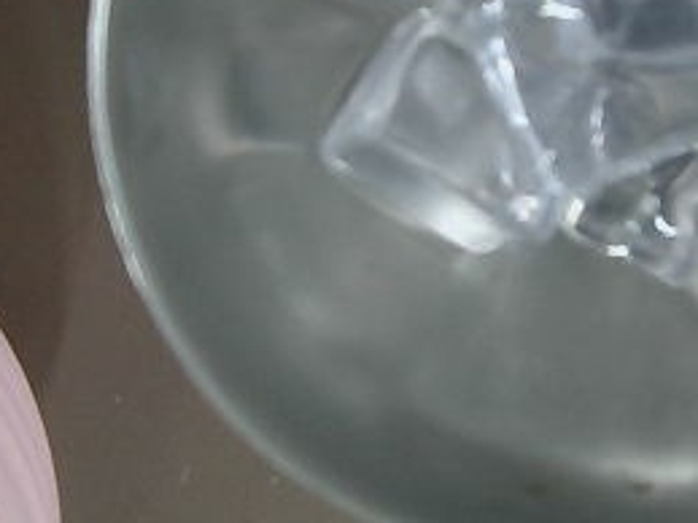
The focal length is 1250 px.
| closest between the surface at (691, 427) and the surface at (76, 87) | the surface at (691, 427) |
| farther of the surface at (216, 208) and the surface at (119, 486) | the surface at (119, 486) |
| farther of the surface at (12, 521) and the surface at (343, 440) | the surface at (12, 521) |
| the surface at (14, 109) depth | 29.1 cm |
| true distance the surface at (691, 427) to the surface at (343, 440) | 4.4 cm |
